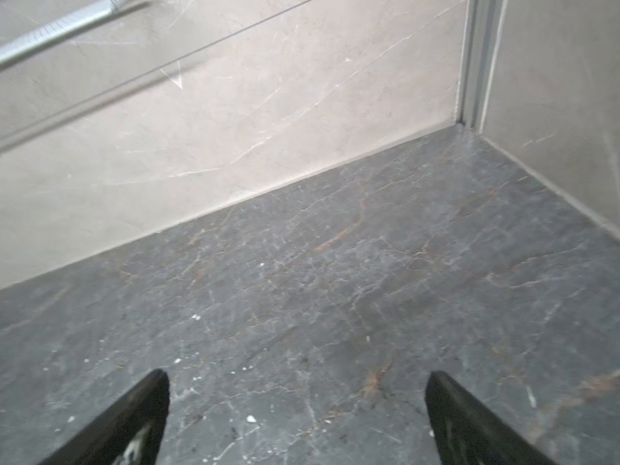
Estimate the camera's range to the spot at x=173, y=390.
I'd say 0.292m.
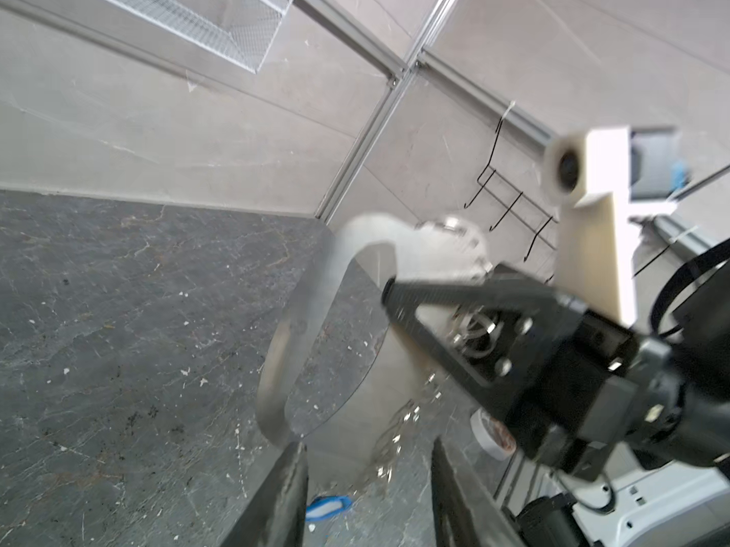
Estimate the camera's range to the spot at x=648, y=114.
I'd say 0.591m.
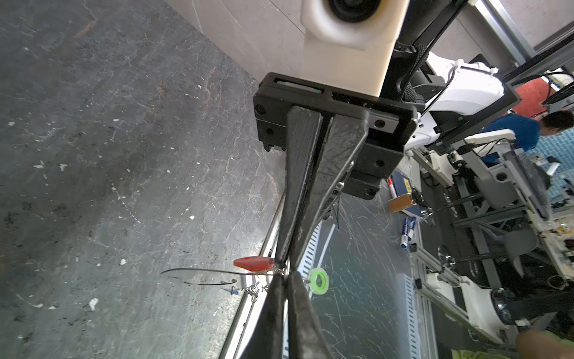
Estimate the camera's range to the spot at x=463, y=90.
I'd say 0.281m.
